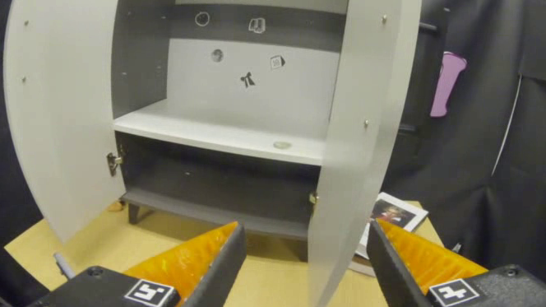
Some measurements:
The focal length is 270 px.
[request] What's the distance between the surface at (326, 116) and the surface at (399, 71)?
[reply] 53.0 centimetres
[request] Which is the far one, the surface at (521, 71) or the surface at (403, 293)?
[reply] The surface at (521, 71)
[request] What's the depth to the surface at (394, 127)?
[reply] 18.7 centimetres
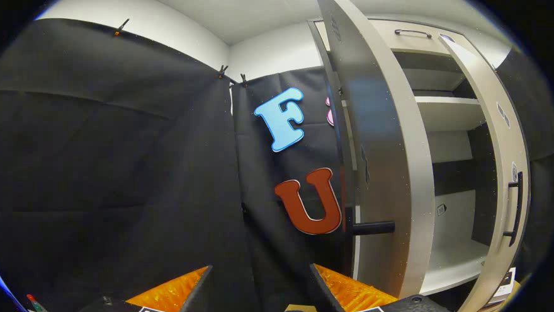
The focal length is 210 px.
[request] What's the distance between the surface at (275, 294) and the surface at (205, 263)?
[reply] 55.3 centimetres
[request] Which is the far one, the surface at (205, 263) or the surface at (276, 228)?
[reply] The surface at (276, 228)
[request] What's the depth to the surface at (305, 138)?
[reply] 100.7 centimetres
